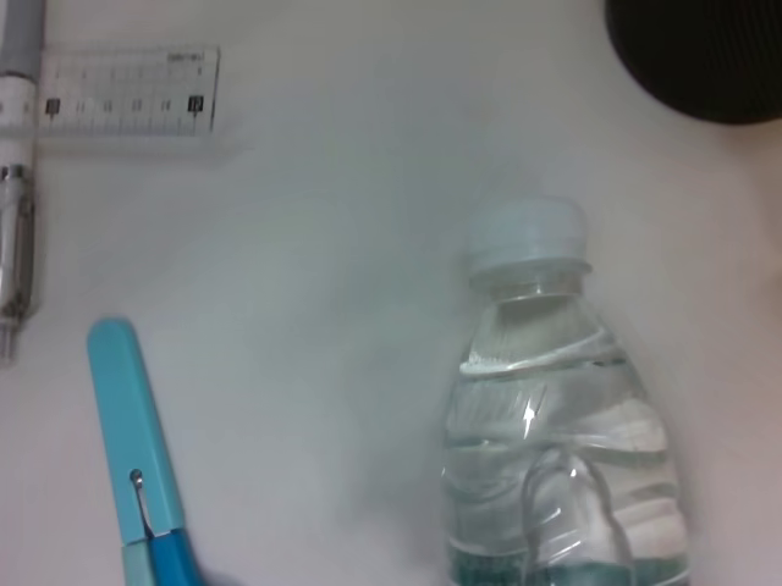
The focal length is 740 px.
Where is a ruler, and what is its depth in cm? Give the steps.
Pixel: (95, 92)
Edge pixels: (109, 47), (110, 135)
Apparent span = √((110 − 109)² + (135 − 47)²) = 88 px
Actual span ≈ 2.9 cm
Depth = focal length × actual span ÷ apparent span = 740 × 2.9 ÷ 88 = 24.4 cm
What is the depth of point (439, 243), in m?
0.234
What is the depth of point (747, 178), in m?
0.229
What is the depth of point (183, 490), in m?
0.229
